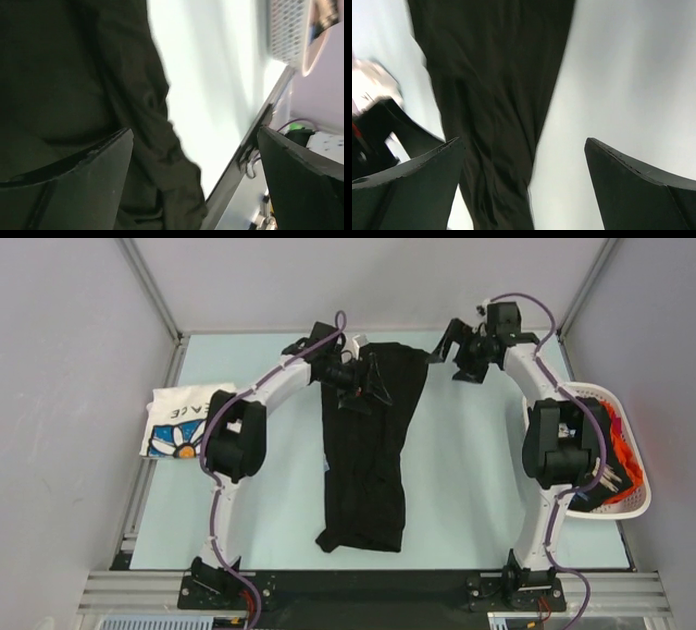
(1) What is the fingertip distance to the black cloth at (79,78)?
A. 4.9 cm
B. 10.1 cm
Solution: B
